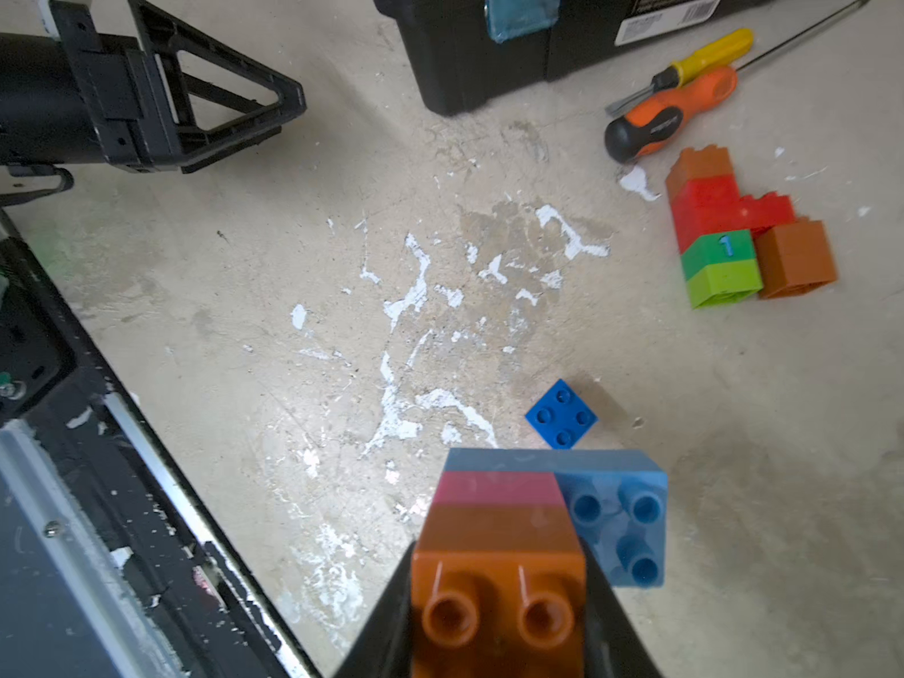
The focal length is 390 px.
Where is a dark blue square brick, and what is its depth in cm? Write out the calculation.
Location: (562, 415)
Endpoints: (541, 398), (581, 438)
Size in pixels = sqrt((581 - 541)^2 + (438 - 398)^2) = 57 px
True size: about 3.2 cm
Distance from the camera = focal length * true size / size in pixels = 390 * 3.2 / 57 = 21.9 cm
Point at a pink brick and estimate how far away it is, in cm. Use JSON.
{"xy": [497, 490], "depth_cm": 9.6}
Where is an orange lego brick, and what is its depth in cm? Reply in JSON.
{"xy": [497, 587], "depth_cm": 6.9}
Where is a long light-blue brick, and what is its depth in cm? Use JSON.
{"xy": [615, 516], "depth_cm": 10.8}
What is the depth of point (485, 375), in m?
0.274
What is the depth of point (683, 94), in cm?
27.8
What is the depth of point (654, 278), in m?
0.281
